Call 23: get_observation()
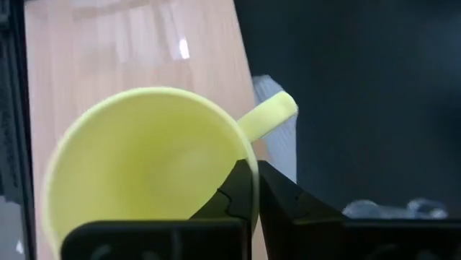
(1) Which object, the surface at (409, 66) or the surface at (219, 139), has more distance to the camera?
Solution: the surface at (409, 66)
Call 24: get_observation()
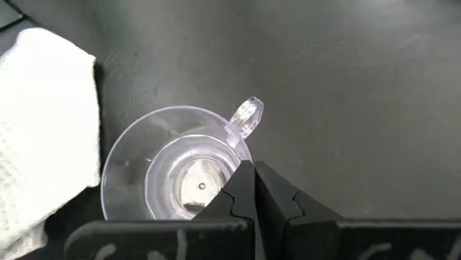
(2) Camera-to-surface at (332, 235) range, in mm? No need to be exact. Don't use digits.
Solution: thirty-nine millimetres
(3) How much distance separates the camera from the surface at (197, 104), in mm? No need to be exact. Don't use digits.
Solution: two hundred nine millimetres
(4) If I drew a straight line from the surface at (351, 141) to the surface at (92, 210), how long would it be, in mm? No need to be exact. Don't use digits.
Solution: two hundred nineteen millimetres
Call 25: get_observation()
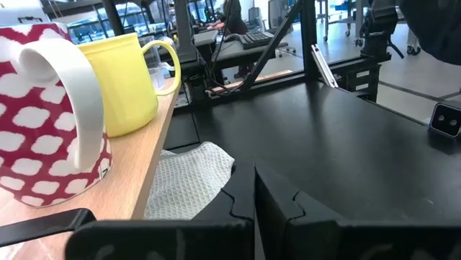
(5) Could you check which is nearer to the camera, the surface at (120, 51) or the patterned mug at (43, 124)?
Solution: the patterned mug at (43, 124)
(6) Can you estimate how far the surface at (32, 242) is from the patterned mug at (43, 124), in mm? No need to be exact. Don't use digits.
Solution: seventy millimetres
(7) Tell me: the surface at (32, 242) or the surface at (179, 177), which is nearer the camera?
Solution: the surface at (32, 242)
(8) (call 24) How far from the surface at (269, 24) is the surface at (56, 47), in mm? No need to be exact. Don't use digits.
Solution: two hundred seven millimetres
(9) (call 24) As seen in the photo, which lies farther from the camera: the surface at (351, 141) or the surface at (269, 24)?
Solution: the surface at (269, 24)
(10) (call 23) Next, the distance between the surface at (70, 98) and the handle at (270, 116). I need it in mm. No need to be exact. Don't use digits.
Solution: one hundred eighty-one millimetres
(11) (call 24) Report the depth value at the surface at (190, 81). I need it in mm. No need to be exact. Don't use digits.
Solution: two hundred eighteen millimetres
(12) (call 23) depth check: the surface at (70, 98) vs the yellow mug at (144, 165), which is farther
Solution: the surface at (70, 98)
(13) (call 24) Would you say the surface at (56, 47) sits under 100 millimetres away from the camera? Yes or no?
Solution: no
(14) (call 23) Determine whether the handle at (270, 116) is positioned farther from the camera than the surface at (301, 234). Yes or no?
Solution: yes
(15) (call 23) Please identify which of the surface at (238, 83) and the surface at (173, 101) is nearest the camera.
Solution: the surface at (173, 101)
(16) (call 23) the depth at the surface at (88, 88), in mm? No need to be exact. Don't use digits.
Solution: one hundred ninety-eight millimetres
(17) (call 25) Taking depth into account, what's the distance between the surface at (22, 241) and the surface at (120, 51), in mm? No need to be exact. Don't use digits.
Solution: one hundred sixty-six millimetres
